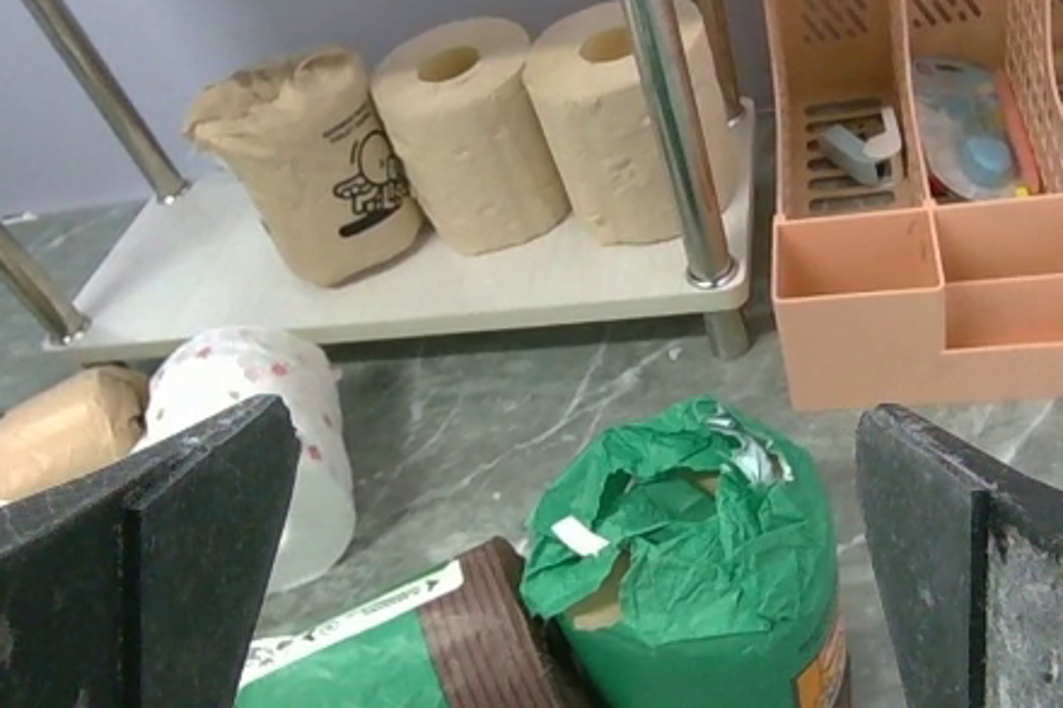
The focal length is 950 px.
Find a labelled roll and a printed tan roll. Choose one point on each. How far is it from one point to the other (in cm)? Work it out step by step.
Labelled roll: pixel (293, 124), depth ~ 54.4 cm
Printed tan roll: pixel (450, 93), depth ~ 55.5 cm
Offset across the image ~ 9.1 cm
Depth offset = 55.5 - 54.4 = 1.1 cm
Straight-line distance = sqrt(offset across the image**2 + depth offset**2) = sqrt(9.1**2 + 1.1**2) = 9.2 cm
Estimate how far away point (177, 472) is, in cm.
10.7
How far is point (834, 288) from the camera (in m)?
0.535
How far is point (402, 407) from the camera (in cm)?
62.5
